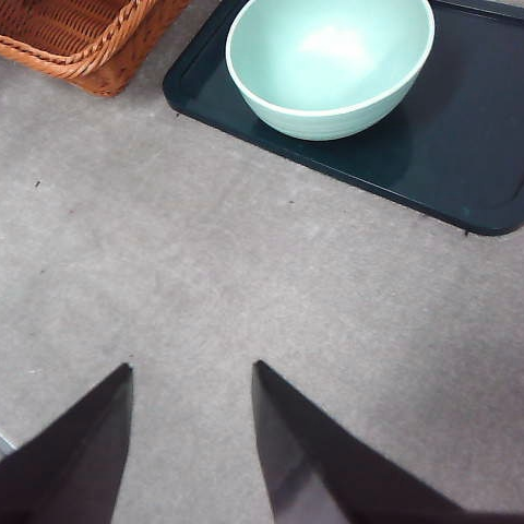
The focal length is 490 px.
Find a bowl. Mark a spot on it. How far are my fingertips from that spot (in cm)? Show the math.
Where the fingertips would meet: at (193, 378), depth: about 12.3 cm
Bowl: at (320, 68), depth: about 35.1 cm
Forward = object depth - fingertip depth = 35.1 - 12.3 = 22.8 cm
Right of the fingertips: about 9.2 cm
Down from the fingertips: about -16.6 cm
Straight-line distance = sqrt(forward^2 + right^2 + down^2) = sqrt(22.8^2 + 9.2^2 + (-16.6)^2) = 29.7 cm
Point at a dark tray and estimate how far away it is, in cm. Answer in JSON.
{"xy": [449, 155], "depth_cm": 30.5}
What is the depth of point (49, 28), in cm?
44.2
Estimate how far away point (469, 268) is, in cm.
27.9
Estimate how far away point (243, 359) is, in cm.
29.1
